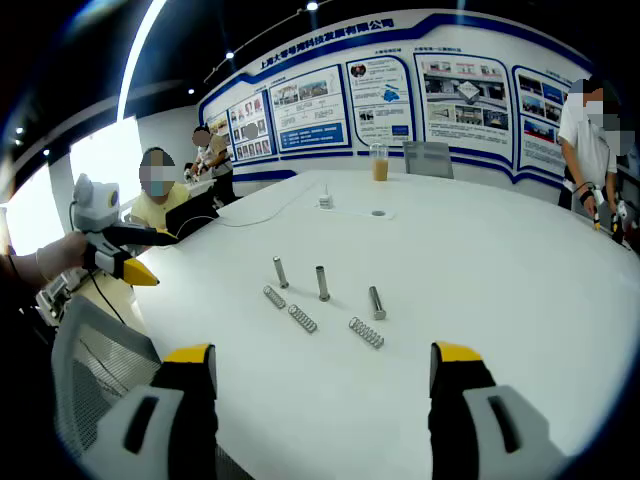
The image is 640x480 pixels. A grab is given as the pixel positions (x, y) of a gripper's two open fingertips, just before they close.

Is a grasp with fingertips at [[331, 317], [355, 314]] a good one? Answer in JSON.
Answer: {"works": false, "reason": "misses"}

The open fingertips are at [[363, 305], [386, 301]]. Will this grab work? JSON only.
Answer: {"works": true}

